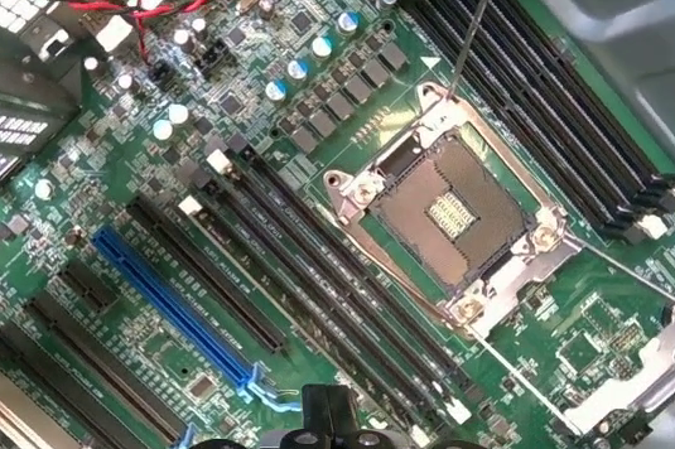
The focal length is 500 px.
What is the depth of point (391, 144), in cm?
21.2
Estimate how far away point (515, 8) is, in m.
0.214
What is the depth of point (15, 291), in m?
0.219
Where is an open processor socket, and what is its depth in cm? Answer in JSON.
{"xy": [454, 206], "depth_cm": 22.3}
